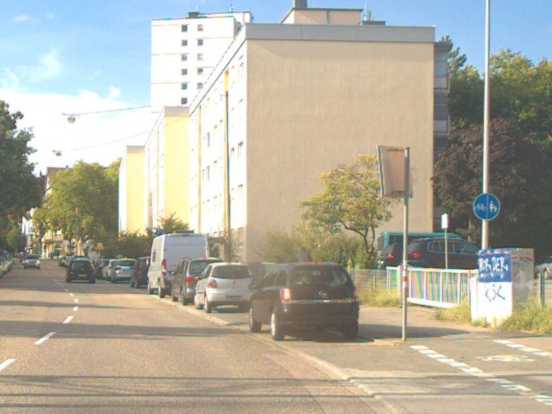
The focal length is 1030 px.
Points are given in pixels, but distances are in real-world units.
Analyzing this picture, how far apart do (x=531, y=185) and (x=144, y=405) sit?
59.6 m

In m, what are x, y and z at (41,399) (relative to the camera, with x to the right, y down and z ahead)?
(-2.47, 1.94, 10.58)

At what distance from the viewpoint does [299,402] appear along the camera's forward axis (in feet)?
35.7

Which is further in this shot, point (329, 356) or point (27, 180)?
point (27, 180)

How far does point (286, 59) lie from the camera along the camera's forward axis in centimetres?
6795

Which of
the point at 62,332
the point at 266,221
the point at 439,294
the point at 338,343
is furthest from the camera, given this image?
the point at 266,221

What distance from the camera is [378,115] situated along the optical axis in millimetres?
68913

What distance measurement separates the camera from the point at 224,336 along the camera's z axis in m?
21.5

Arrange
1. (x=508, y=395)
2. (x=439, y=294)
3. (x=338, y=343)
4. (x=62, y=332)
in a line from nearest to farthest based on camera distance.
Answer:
1. (x=508, y=395)
2. (x=338, y=343)
3. (x=62, y=332)
4. (x=439, y=294)

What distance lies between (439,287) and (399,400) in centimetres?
1875

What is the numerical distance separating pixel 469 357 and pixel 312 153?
2043 inches

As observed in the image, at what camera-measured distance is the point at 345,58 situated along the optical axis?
68.6 meters

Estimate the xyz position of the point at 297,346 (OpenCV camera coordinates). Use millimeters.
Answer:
(387, 2452, 19057)

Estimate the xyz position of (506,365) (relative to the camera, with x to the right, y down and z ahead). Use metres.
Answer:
(3.28, 2.18, 15.16)

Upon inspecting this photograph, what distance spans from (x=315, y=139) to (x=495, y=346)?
5043 cm

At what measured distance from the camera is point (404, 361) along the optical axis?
16.0m

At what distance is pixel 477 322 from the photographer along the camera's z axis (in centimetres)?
2352

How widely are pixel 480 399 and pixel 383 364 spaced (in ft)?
13.9

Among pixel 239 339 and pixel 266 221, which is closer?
pixel 239 339

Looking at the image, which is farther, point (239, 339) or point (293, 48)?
point (293, 48)

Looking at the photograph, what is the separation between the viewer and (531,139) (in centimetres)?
6870

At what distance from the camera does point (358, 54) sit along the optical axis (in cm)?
6877

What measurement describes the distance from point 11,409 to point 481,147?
58737 mm
